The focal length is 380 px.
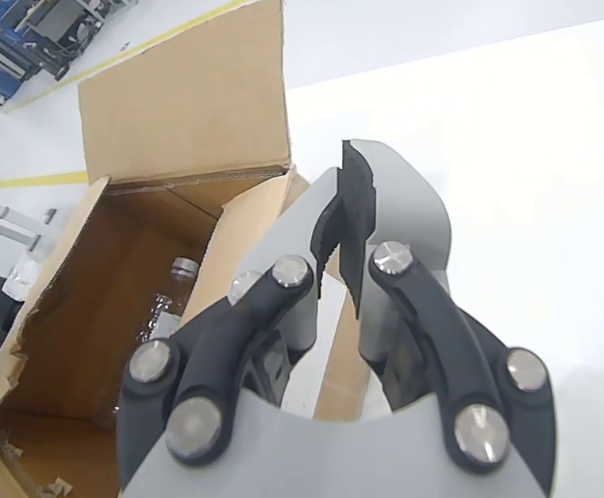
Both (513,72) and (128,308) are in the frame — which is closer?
(513,72)

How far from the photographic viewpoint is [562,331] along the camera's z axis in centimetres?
25.8

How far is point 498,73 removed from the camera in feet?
1.165

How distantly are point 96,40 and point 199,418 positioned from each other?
5695 mm

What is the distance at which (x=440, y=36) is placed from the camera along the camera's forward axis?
1.255 metres

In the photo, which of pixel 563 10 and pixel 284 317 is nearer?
pixel 284 317

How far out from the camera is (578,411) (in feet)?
0.789

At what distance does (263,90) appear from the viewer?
0.247 m

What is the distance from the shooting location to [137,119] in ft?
1.151

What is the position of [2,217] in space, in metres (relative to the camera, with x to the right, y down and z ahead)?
(-1.381, -0.144, 1.862)

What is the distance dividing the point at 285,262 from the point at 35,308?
0.365 m

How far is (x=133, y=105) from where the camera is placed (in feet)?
1.158

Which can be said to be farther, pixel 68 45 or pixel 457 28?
pixel 68 45

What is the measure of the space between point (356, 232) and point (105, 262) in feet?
1.386

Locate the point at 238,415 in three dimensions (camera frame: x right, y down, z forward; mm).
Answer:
(-10, 27, 69)

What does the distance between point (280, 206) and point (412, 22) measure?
1514 mm

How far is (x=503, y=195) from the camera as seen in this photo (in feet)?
1.028
